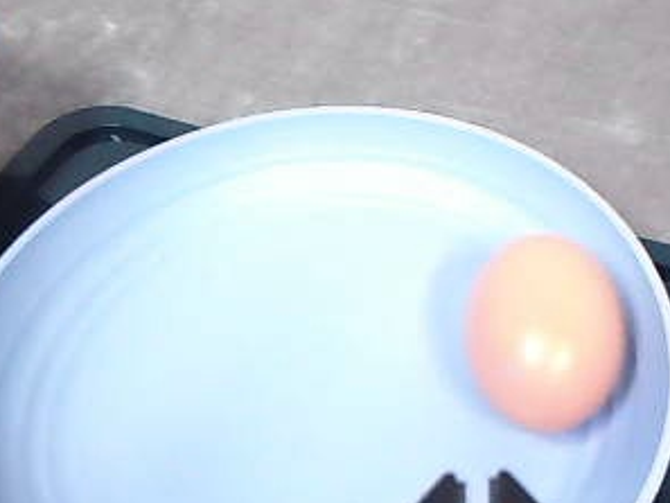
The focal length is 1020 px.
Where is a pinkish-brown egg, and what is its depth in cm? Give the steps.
Location: (547, 334)
Endpoints: (547, 235), (547, 431)
Size in the image = 431 − 235 = 196 px
True size ≈ 5.3 cm
Distance = focal length × true size ÷ size in the image = 1020 × 5.3 ÷ 196 = 27.6 cm
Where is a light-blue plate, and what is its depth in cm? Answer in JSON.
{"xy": [206, 384], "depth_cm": 29.6}
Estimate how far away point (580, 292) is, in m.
0.268
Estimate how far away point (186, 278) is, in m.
0.319
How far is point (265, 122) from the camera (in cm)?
33.7
